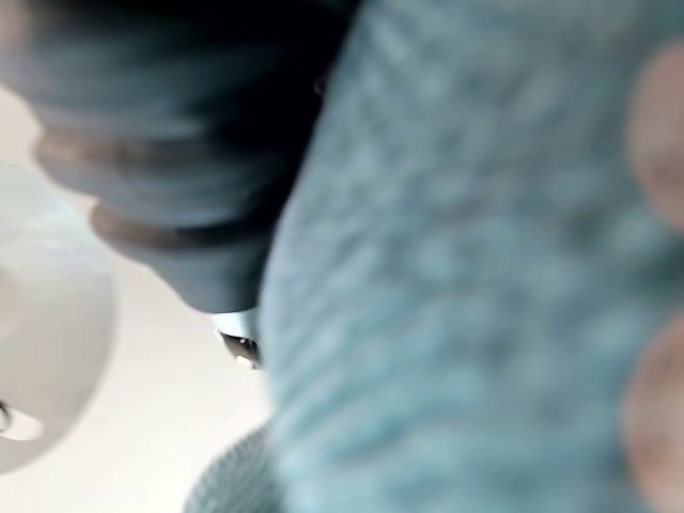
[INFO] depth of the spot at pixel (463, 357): 9.5 centimeters
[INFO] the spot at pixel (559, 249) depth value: 8.8 centimeters
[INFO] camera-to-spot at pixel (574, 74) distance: 6.6 centimeters
